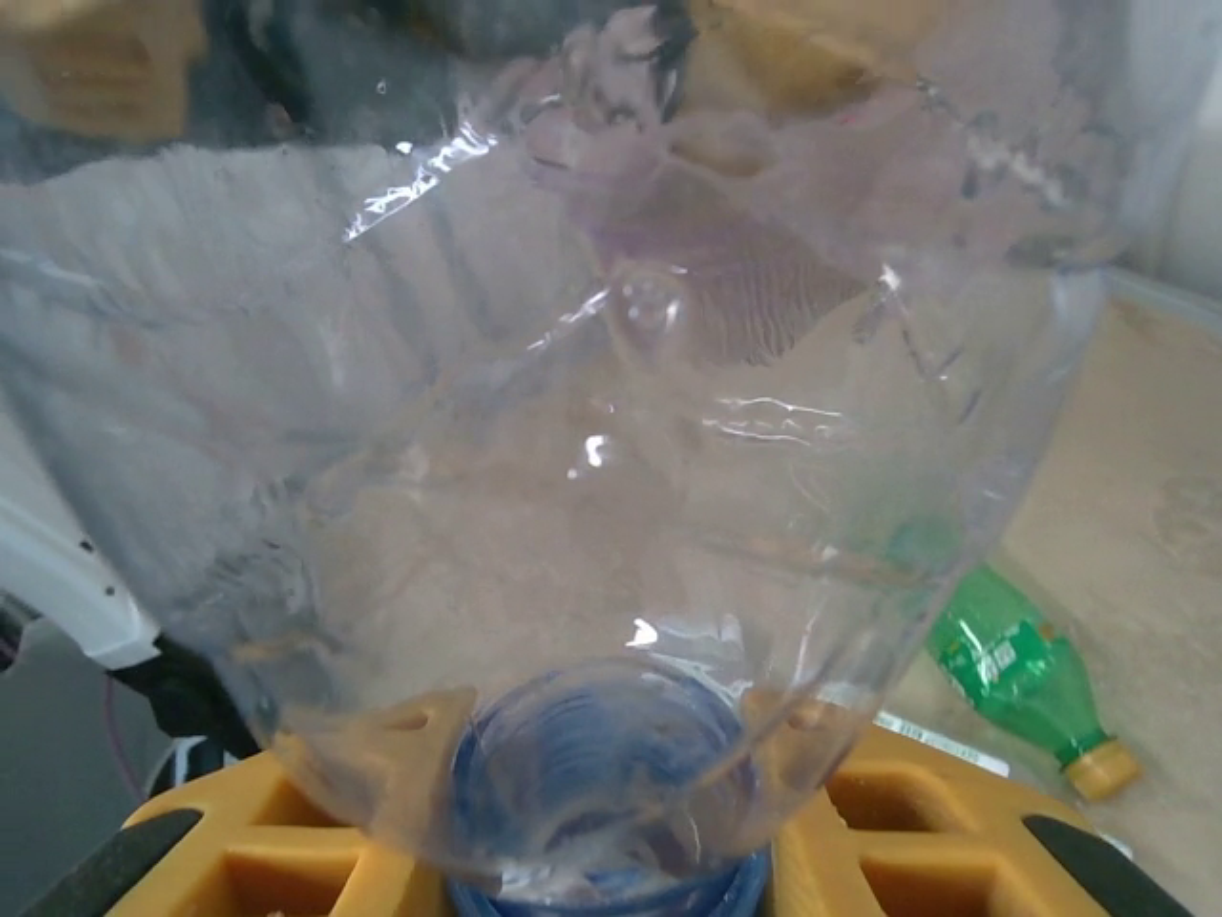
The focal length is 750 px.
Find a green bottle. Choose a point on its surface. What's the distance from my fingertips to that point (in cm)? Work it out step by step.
Where the fingertips would meet: at (612, 725), depth ≈ 9.4 cm
Green bottle: at (1012, 663), depth ≈ 37.9 cm
Forward = object depth - fingertip depth = 37.9 - 9.4 = 28.5 cm
Right of the fingertips ≈ 20.5 cm
Down from the fingertips ≈ 7.3 cm
Total distance = √(forward² + right² + down²) = √(28.5² + 20.5² + 7.3²) = 35.9 cm
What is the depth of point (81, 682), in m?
0.66
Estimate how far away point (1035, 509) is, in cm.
50.1
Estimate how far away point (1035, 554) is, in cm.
47.7
